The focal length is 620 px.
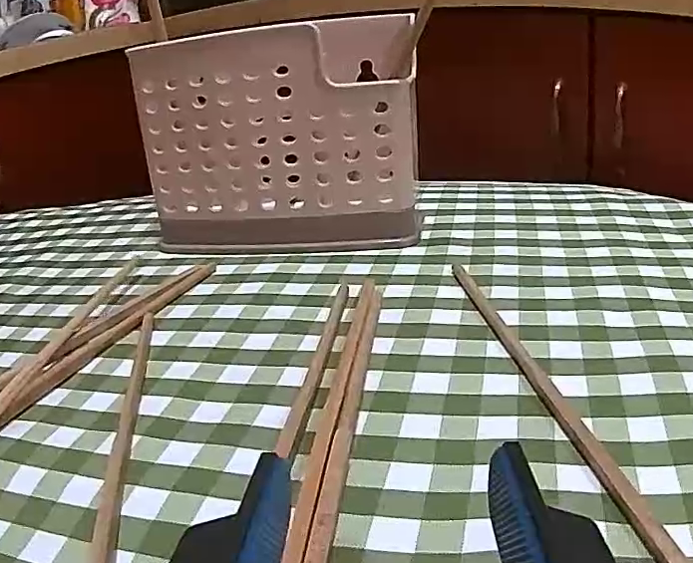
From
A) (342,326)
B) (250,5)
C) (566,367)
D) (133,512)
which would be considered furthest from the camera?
(250,5)

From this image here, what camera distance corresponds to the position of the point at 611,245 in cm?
36.4

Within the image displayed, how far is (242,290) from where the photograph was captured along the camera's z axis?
0.35m

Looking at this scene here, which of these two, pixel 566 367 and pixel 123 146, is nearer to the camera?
pixel 566 367

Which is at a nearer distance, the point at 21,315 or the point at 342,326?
the point at 342,326

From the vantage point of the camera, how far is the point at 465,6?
65.2 cm

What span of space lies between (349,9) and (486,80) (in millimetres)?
206

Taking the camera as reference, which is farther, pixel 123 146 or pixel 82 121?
pixel 123 146

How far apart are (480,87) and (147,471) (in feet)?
2.02

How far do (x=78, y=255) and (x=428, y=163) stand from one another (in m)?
0.48

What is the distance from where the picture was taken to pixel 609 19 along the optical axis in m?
0.57

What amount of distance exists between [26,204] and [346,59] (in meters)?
0.66

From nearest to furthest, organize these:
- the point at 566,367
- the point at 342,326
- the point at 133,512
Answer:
the point at 133,512 < the point at 566,367 < the point at 342,326

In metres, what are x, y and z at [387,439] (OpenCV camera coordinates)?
(0.015, 0.059, 0.221)

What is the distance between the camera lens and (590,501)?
0.576 feet

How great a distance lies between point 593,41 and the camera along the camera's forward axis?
597 millimetres

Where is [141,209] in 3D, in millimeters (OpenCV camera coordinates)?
(-186, -66, 532)

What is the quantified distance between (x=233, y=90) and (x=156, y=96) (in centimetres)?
5.8

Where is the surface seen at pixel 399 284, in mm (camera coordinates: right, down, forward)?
(29, 2, 342)

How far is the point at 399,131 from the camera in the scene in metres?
0.36

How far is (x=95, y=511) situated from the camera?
193mm

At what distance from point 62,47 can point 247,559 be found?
94.7cm

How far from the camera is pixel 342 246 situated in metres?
0.39
